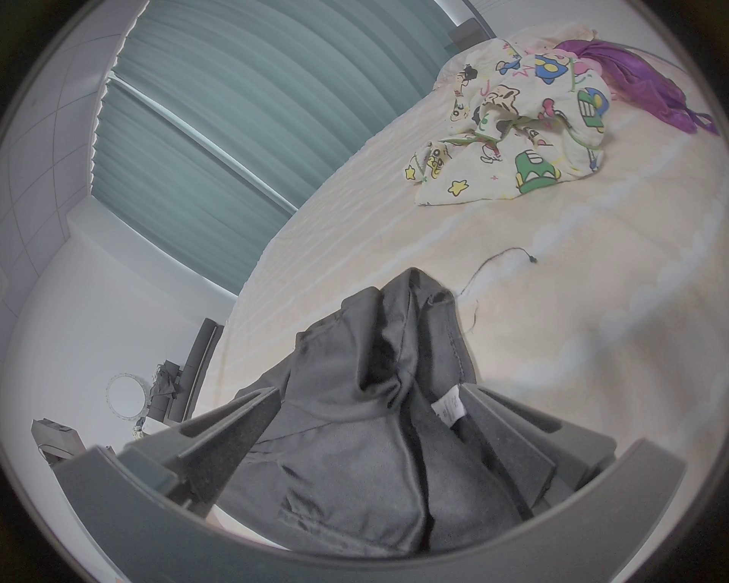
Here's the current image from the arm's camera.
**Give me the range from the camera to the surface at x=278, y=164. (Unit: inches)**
Roughly 48.8 inches from the viewpoint.

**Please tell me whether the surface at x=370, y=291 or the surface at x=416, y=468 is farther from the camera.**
the surface at x=370, y=291

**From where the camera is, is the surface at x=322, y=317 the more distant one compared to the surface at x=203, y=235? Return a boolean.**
false

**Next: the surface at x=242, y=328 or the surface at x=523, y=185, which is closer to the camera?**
The surface at x=523, y=185 is in front.

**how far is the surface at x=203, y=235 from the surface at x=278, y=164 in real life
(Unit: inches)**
approx 44.5 inches

